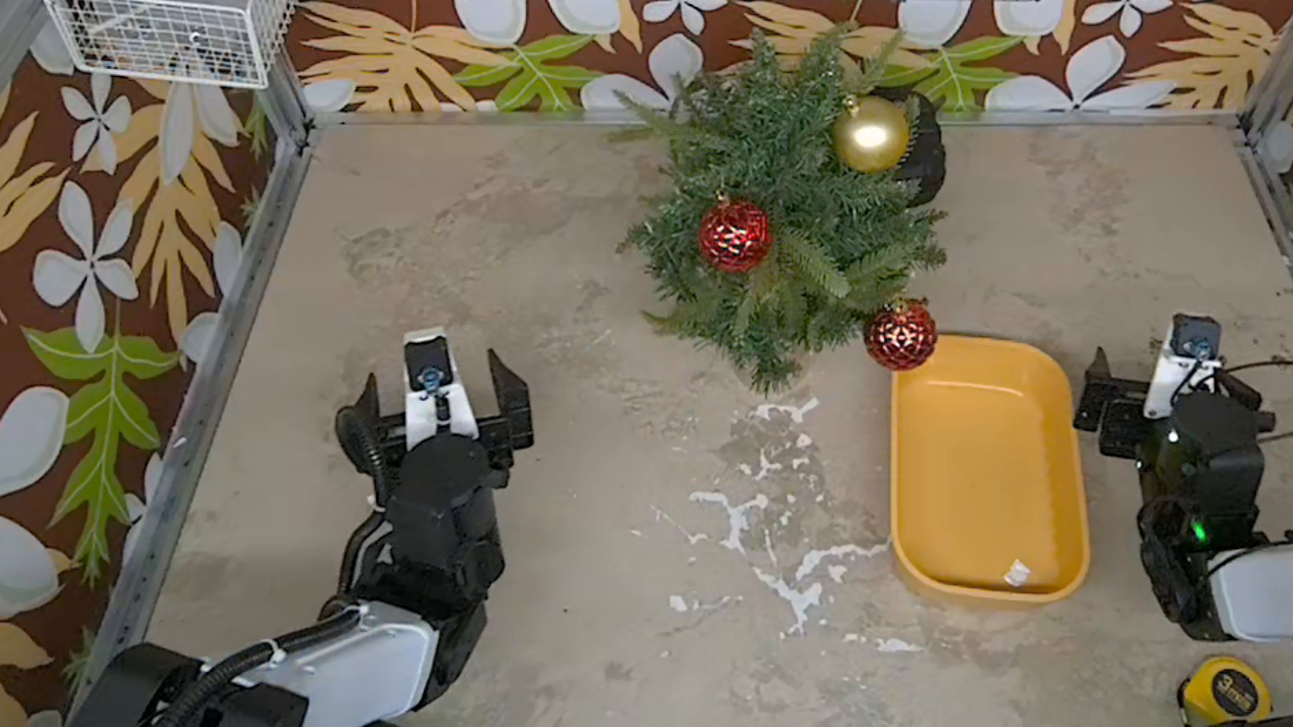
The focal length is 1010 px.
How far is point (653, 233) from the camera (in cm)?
80.7
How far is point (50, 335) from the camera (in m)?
0.818
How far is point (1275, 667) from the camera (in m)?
0.835
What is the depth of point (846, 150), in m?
0.750
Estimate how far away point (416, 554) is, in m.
0.663
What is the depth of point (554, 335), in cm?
103.9
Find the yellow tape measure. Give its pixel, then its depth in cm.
(1222, 687), 80.3 cm
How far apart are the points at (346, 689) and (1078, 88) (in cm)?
103.3
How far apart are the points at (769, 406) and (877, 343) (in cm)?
25.3
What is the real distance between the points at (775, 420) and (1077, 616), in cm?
31.2
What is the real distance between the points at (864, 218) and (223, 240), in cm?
74.3
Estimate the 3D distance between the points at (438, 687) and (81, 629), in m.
0.428
